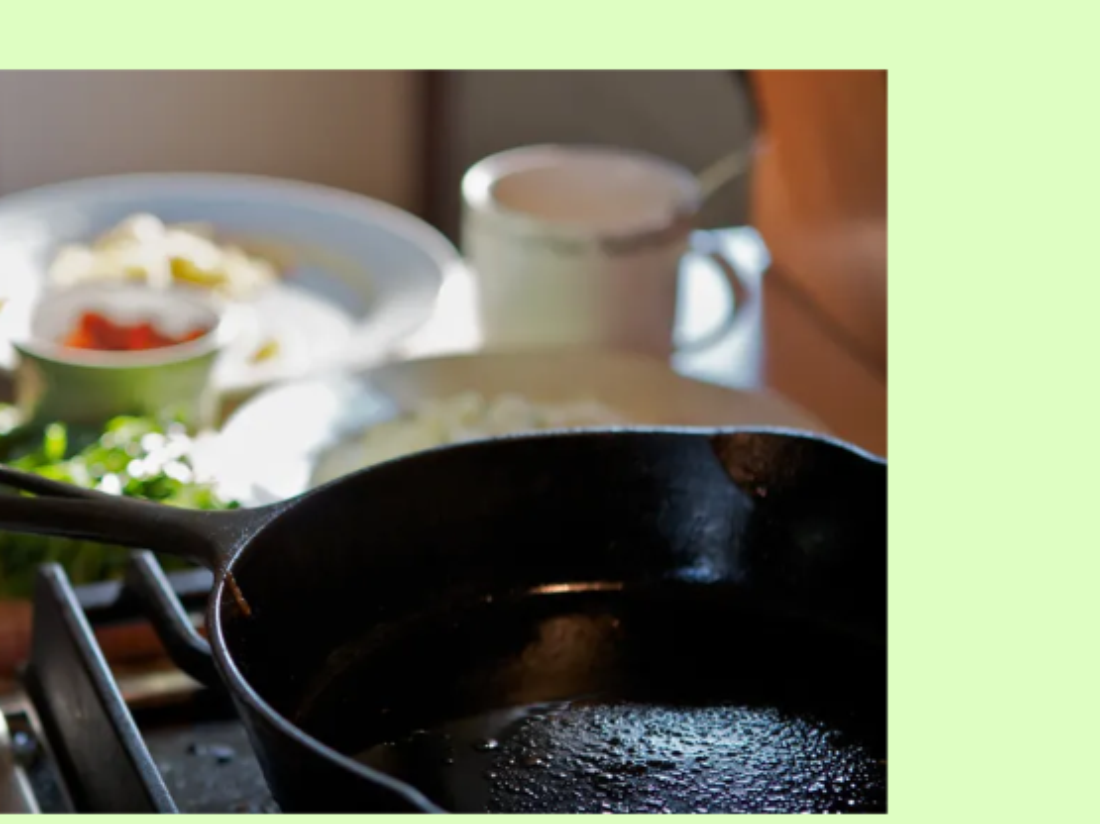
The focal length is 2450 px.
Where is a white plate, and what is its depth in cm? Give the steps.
Pixel: (387, 393)
Opposite edges: (215, 440), (809, 416)
Span in the image = sqrt((809 - 215)^2 + (440 - 416)^2) = 594 px
True span ≈ 24.5 cm
Depth = focal length * true span / span in the image = 2450 * 24.5 / 594 = 101.1 cm
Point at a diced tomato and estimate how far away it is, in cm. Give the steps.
Pixel: (121, 335)
Opposite edges: (64, 335), (203, 335)
Span in the image = 203 - 64 = 139 px
True span ≈ 5.9 cm
Depth = focal length * true span / span in the image = 2450 * 5.9 / 139 = 104.0 cm
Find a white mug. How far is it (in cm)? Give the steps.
Pixel: (583, 248)
Opposite edges: (462, 222), (748, 290)
Span in the image = sqrt((748 - 462)^2 + (290 - 222)^2) = 294 px
True span ≈ 12.8 cm
Depth = focal length * true span / span in the image = 2450 * 12.8 / 294 = 106.7 cm
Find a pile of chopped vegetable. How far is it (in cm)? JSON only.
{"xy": [70, 462], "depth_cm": 94.5}
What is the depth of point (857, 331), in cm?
107.7
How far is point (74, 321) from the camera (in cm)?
104.5
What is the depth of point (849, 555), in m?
0.763
